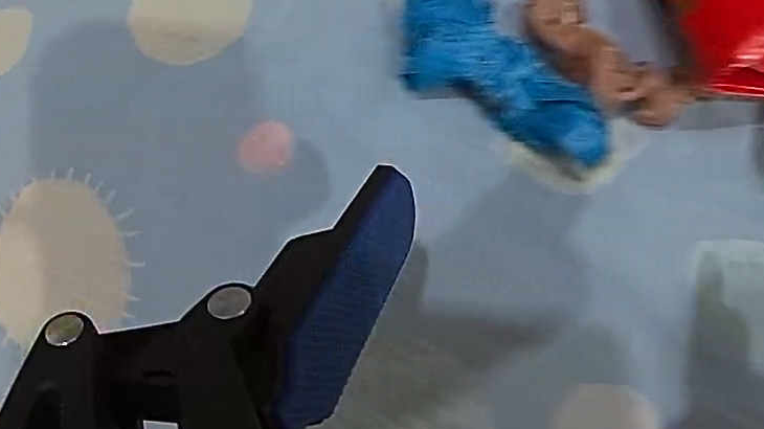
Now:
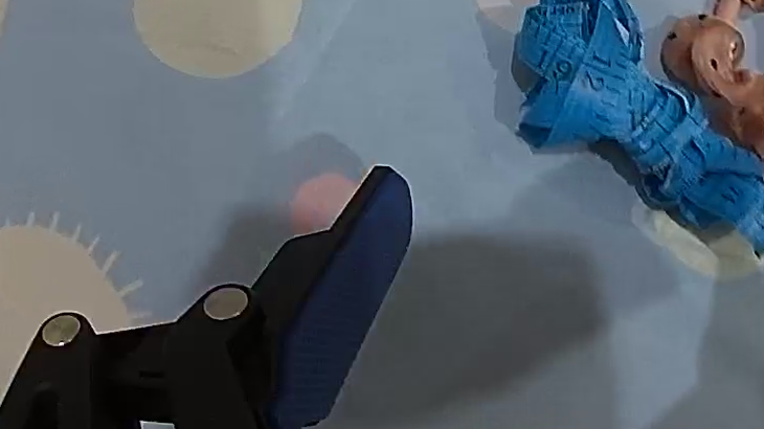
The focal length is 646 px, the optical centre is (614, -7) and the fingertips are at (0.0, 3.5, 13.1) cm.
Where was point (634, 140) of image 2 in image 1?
[480, 78]
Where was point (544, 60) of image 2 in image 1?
[414, 25]
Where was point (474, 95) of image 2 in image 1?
[372, 60]
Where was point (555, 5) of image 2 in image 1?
out of view
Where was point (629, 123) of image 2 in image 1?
[476, 66]
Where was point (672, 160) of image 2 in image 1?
[509, 93]
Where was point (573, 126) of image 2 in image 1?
[433, 71]
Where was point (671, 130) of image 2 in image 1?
[508, 69]
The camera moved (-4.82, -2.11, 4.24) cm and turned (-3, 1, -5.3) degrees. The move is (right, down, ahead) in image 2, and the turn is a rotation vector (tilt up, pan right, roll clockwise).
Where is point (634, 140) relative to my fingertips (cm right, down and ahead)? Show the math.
Match in image 1: (480, 78)
Lens distortion: small
Corrected for the turn = (480, 78) rotated by (3, -1, 5.3) degrees = (463, 31)
Disparity in x = 463 - 634 = -171 px
Pixels from centre = 463 - 614 = -151 px
Depth = (focal length · move right - pixels from centre · move ahead) / disparity = (646 · (-4.82) - (-151) · 4.24) / (-171) = (-3113.72 - (-640.24)) / (-171) = -2473.48 / (-171) = 14.5 cm
Right of the camera = (x - centre x) · depth / focal length = (634 - 614) · 14.5 / 646 = 0.4 cm
Down from the camera = (y - centre y) · depth / focal length = (140 - (-7)) · 14.5 / 646 = 3.3 cm
From the fingertips = (right, down, depth) - fingertips = (0.4, 3.3, 14.5) - (0.0, 3.5, 13.1) = (0.4, -0.2, 1.4) cm
If I closed now, would that point be between the fingertips? maybe
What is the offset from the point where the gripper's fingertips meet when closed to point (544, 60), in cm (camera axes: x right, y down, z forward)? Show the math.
Match in image 1: (414, 25)
Lens distortion: small
Corrected for the turn = (414, 25) rotated by (3, -1, 5.3) degrees = (401, -28)
Disparity in x = 401 - 544 = -143 px
Pixels from centre = 401 - 614 = -213 px
Depth = (focal length · move right - pixels from centre · move ahead) / disparity = (646 · (-4.82) - (-213) · 4.24) / (-143) = (-3113.72 - (-903.12)) / (-143) = -2210.6 / (-143) = 15.5 cm
Right of the camera = (x - centre x) · depth / focal length = (544 - 614) · 15.5 / 646 = -1.7 cm
Down from the camera = (y - centre y) · depth / focal length = (60 - (-7)) · 15.5 / 646 = 1.6 cm
From the fingertips = (right, down, depth) - fingertips = (-1.7, 1.6, 15.5) - (0.0, 3.5, 13.1) = (-1.7, -1.9, 2.4) cm
If I closed now, would that point be between the fingertips? no
